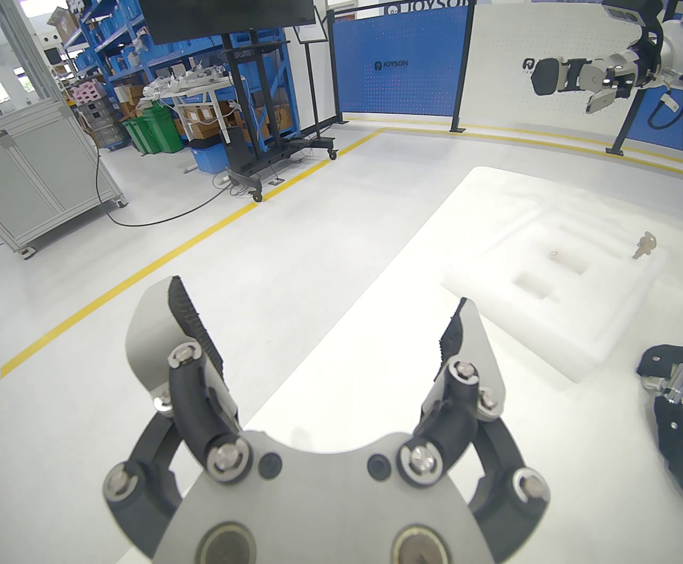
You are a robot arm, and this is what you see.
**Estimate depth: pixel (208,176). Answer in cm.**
256.2 centimetres.

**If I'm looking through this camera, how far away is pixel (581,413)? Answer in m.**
0.246 metres.

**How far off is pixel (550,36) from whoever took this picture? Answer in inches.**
70.8 inches.

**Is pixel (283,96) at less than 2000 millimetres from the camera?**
No.

